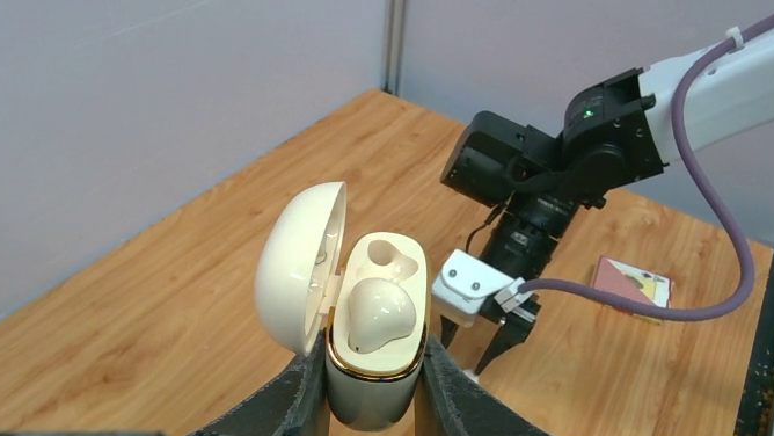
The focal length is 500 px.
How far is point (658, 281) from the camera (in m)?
0.62
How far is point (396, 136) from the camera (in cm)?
84.6
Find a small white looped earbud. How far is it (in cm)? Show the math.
Position in the image: (382, 307)
Opposite edges: (382, 278), (382, 346)
Apparent size = 346 − 278 = 68 px
Actual size ≈ 1.5 cm
Depth = focal length × actual size / apparent size = 500 × 1.5 / 68 = 11.0 cm
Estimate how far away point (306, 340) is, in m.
0.11
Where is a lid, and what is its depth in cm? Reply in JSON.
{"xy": [297, 278], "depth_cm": 10.0}
